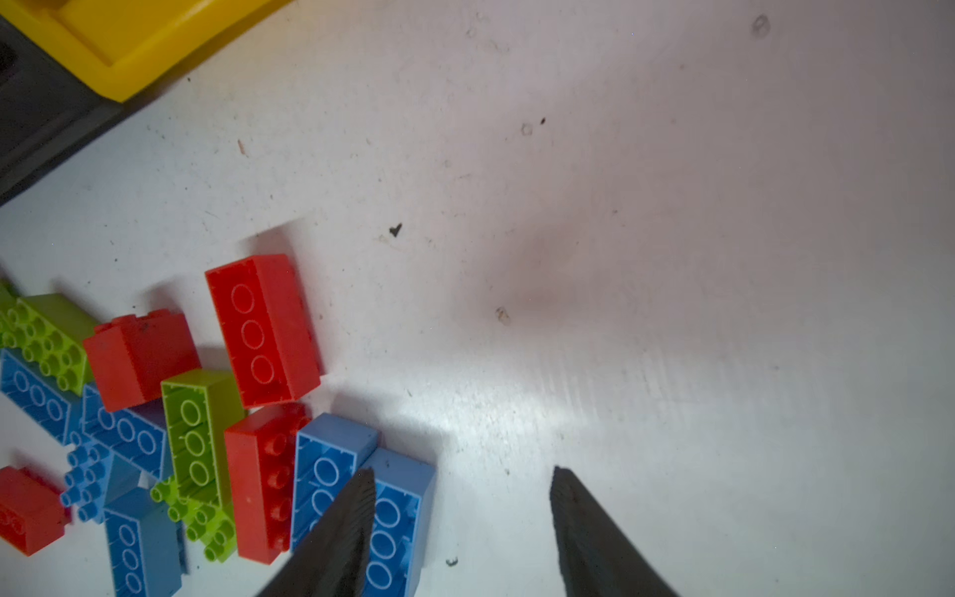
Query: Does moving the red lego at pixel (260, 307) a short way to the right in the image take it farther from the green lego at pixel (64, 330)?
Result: yes
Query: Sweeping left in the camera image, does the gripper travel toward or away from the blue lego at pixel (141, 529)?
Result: toward
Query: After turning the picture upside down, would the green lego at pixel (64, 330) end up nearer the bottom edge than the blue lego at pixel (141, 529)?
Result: yes
